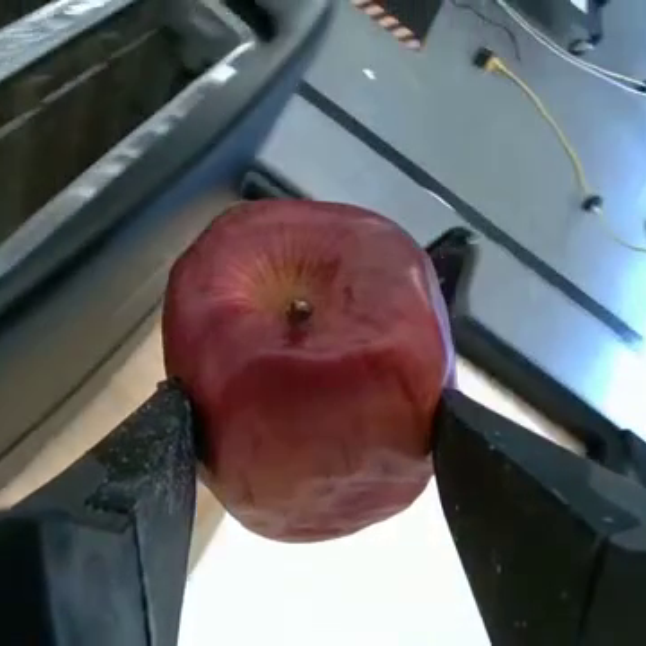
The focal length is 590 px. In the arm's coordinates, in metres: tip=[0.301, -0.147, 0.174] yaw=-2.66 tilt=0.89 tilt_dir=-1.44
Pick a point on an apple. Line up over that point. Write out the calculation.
Apple: at (305, 368)
Spot straight below the gripper: (337, 422)
Error right in the image ≈ -0.014 m
Error up in the image ≈ 0.003 m
Image right, in the arm's axes = (cos(yaw), sin(yaw)) = (cos(-2.66), sin(-2.66)) = (-0.886, -0.463)
Image up, in the arm's axes = (-sin(yaw), cos(yaw)) = (0.463, -0.886)
Move = error right * image right + error up * image up = -0.014 * (-0.886, -0.463) + 0.003 * (0.463, -0.886) = (0.014, 0.004) m
Goal = tip + move = (0.301, -0.147) + (0.014, 0.004) = (0.315, -0.143) m
Length of the move = sqrt(0.014^2 + 0.004^2) = 0.015 m
Lined up already (within 0.02 m)? 0.015 < 0.02, so yes
